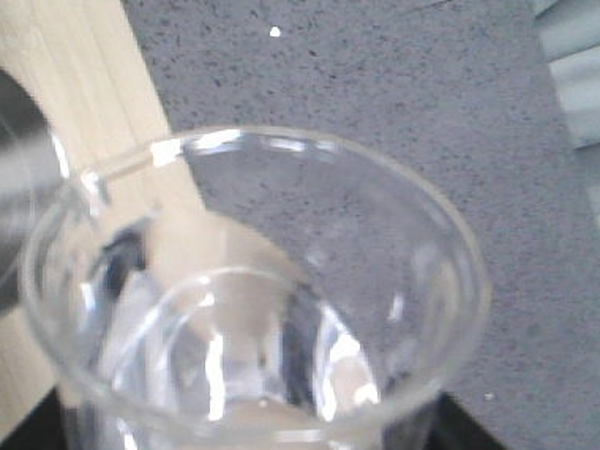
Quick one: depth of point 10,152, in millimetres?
129 millimetres.
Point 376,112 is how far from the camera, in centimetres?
40.4 centimetres.
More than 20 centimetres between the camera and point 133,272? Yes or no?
No.
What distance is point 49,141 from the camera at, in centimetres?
12.9 centimetres.
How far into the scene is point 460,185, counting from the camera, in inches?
17.5 inches.
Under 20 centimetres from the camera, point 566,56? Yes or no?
No.
